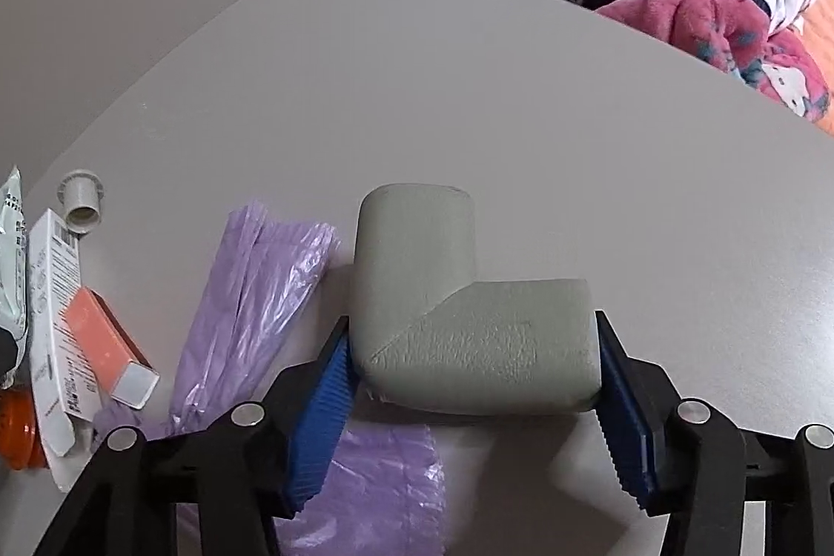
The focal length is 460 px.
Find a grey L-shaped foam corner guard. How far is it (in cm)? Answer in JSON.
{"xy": [440, 339], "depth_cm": 9.8}
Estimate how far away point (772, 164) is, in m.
0.146
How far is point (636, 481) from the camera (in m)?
0.068
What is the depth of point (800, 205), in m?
0.135
